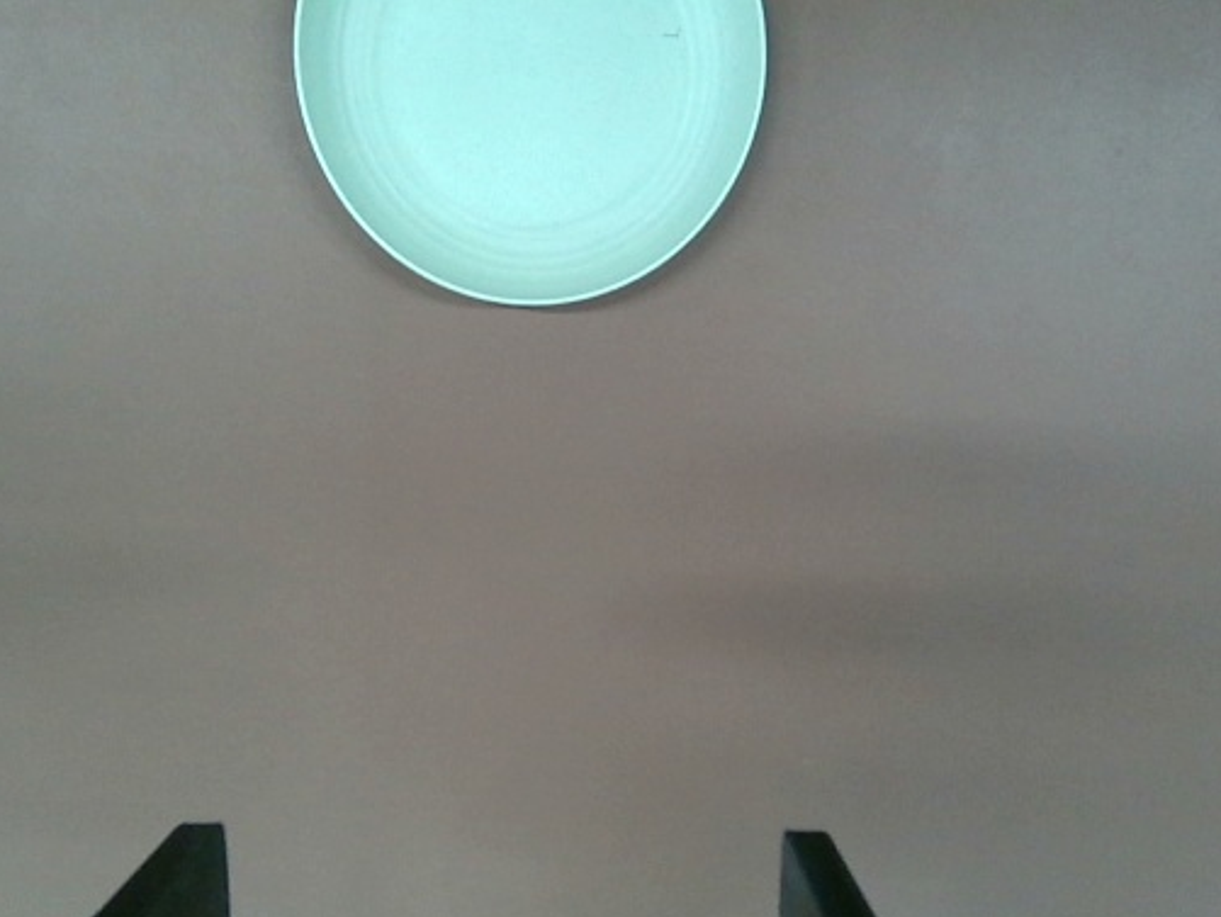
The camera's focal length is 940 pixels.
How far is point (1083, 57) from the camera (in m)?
0.470
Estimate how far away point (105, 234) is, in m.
0.491
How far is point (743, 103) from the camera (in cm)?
46.2
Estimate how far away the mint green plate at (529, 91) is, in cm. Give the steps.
Real size ≈ 22.3 cm
Opposite edges: (302, 114), (760, 114)
Size in the image = 760 - 302 = 458 px
Distance = focal length · real size / size in the image = 940 · 22.3 / 458 = 45.8 cm
